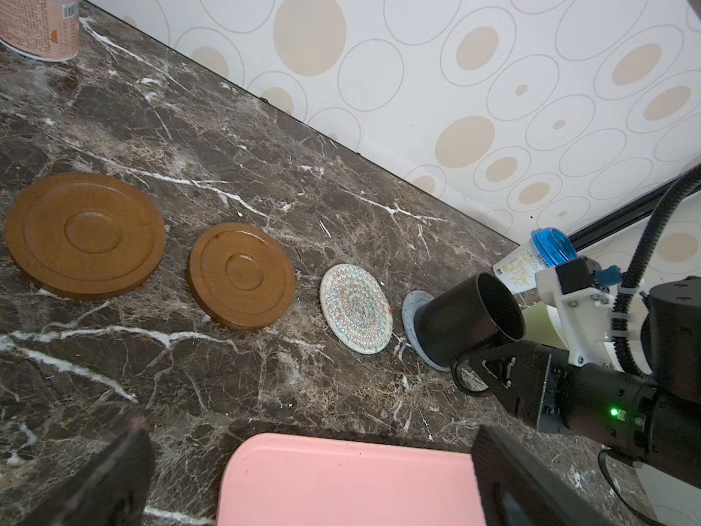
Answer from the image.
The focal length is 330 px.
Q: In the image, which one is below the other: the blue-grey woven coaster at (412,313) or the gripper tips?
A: The gripper tips.
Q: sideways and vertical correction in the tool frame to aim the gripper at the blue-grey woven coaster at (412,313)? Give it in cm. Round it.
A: Right by 13cm, down by 17cm.
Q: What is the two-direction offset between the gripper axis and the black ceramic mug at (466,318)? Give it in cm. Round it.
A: Right by 17cm, down by 13cm.
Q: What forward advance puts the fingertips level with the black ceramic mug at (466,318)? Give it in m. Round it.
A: 0.23m.
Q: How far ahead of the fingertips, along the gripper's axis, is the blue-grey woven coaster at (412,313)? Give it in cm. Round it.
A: 30cm.
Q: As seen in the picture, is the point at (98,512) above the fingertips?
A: No.
